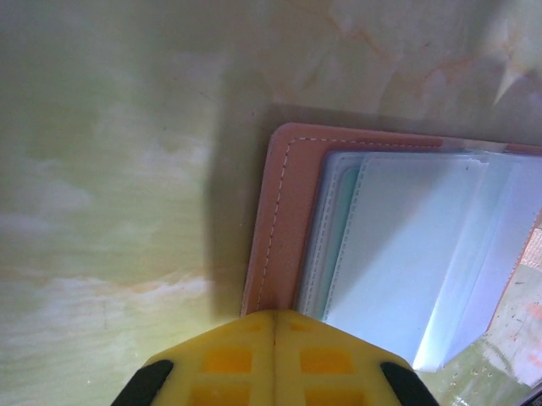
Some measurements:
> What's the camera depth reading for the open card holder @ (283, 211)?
0.080 metres
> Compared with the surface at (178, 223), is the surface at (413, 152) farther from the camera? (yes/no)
Yes
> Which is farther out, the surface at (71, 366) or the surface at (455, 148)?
The surface at (455, 148)
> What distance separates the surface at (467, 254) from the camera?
0.135 metres
